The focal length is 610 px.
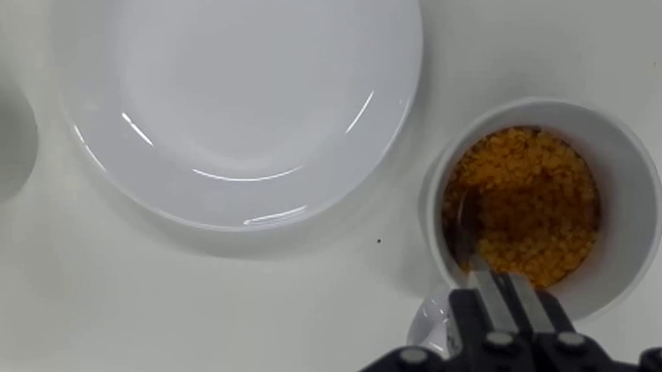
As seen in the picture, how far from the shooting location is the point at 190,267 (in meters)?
0.334

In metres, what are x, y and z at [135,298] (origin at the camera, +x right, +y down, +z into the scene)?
(-0.106, 0.062, 0.337)

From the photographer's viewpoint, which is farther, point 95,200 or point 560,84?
point 95,200

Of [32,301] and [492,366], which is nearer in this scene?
[492,366]

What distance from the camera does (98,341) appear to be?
1.111 feet

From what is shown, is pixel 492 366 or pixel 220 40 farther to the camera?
pixel 220 40

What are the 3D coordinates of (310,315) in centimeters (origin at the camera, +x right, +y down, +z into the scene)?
(-1.1, 7.1, 32.7)

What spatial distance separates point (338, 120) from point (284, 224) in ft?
0.203

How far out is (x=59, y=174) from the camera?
343 millimetres

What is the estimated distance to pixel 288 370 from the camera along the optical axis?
0.328 meters

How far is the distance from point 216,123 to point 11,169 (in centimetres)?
10.6

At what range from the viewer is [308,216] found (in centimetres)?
31.5

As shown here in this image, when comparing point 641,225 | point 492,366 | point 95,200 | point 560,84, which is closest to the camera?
point 492,366

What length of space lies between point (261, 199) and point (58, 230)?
4.50 inches

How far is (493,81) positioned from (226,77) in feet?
0.461

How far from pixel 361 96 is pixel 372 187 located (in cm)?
4.8

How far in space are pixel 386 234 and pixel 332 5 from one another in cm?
12.3

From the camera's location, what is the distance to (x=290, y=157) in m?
0.327

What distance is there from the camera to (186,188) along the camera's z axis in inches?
12.93

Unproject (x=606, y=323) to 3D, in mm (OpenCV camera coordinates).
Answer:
(148, 74, 310)

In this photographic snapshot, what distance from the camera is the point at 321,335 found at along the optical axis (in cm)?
32.6

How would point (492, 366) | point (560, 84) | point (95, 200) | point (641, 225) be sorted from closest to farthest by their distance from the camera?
point (492, 366) → point (641, 225) → point (560, 84) → point (95, 200)

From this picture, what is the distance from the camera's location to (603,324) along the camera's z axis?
31.0 cm
